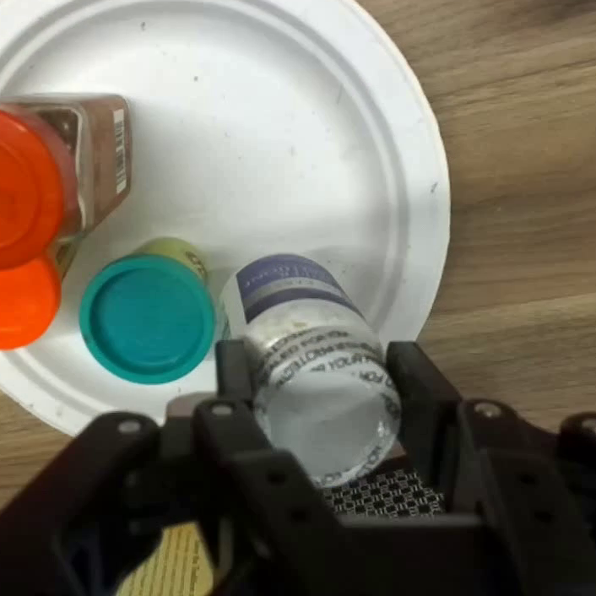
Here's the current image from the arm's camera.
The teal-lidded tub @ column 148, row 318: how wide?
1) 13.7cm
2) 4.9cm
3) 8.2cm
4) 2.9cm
2
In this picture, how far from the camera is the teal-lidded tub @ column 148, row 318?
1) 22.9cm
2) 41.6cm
1
